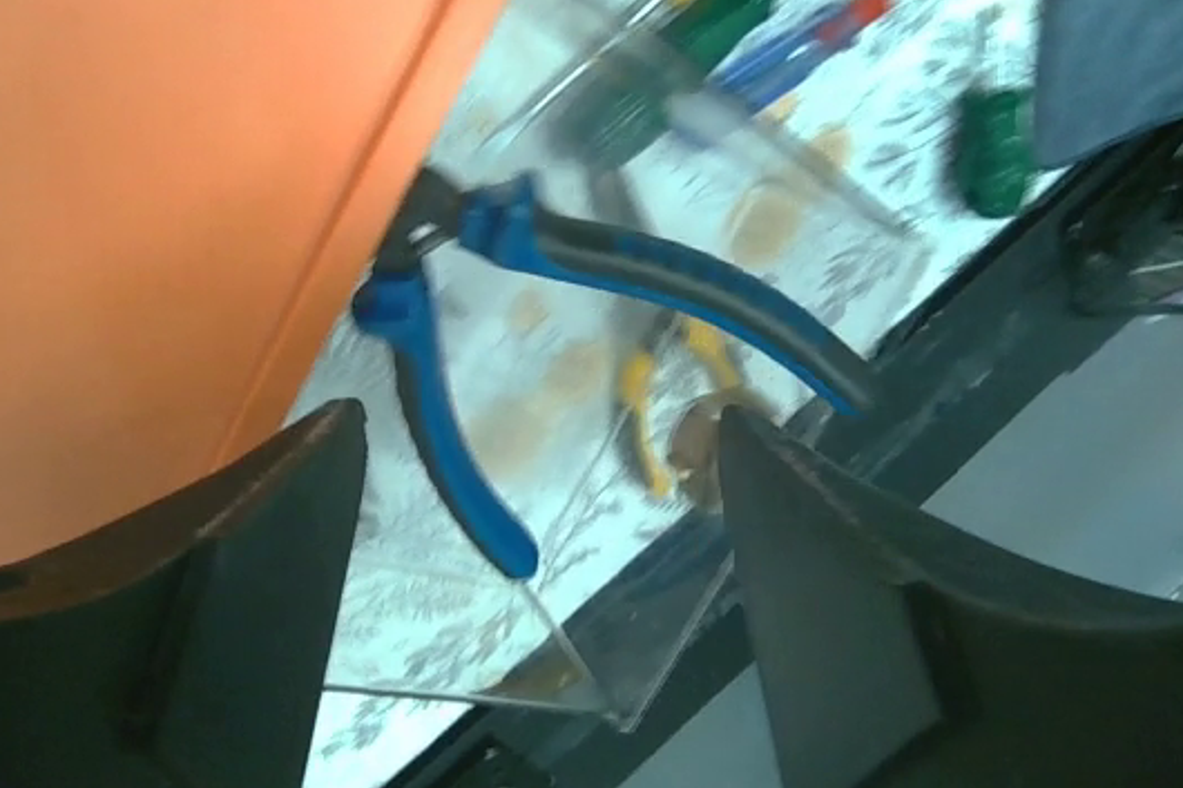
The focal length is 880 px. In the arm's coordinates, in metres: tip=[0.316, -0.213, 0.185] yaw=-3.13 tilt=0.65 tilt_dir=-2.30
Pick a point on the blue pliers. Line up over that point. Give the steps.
Blue pliers: pixel (498, 224)
Going straight down, the gripper lands at: (410, 288)
Offset right in the image ≈ 0.015 m
Offset up in the image ≈ 0.018 m
Image right, in the arm's axes = (cos(yaw), sin(yaw)) = (cos(-3.13), sin(-3.13)) = (-1.000, -0.012)
Image up, in the arm's axes = (-sin(yaw), cos(yaw)) = (0.012, -1.000)
Move = offset right × image right + offset up × image up = 0.015 × (-1.000, -0.012) + 0.018 × (0.012, -1.000) = (-0.015, -0.018) m
Target = tip + move = (0.316, -0.213) + (-0.015, -0.018) = (0.301, -0.231) m
Distance to move = √((-0.015)² + (-0.018)²) = 0.023 m
Already lined up (within 0.02 m)? 0.023 ≥ 0.02, so no
